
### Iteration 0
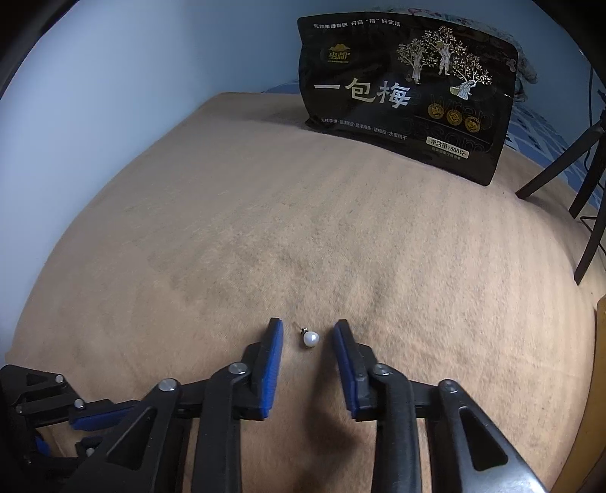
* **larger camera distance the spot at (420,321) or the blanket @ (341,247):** The blanket @ (341,247)

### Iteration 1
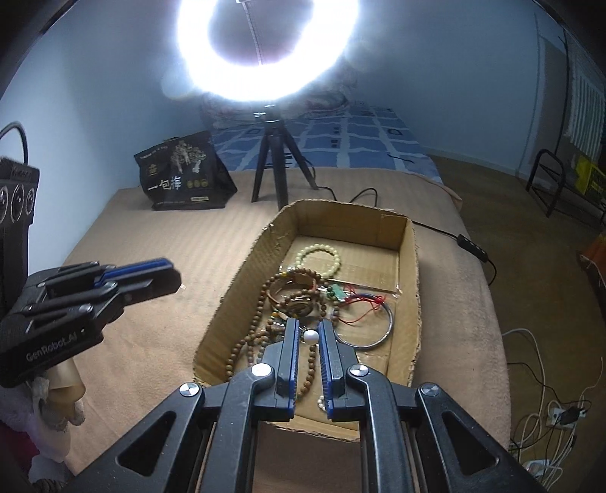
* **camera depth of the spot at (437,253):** 316 mm
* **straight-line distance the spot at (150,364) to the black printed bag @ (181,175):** 378 mm

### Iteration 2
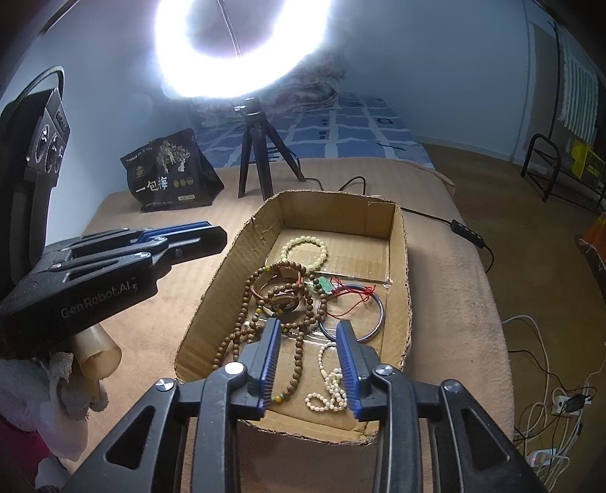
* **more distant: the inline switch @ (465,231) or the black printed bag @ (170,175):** The black printed bag
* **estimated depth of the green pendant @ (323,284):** 263 mm
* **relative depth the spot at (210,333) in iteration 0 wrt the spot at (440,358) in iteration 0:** 25 mm
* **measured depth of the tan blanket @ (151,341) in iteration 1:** 252 mm
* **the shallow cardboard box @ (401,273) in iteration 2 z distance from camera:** 210 mm
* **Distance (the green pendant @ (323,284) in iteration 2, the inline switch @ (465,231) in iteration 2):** 251 mm
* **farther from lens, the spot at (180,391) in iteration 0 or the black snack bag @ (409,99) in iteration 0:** The black snack bag @ (409,99) in iteration 0
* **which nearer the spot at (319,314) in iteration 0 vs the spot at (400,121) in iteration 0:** The spot at (319,314) in iteration 0
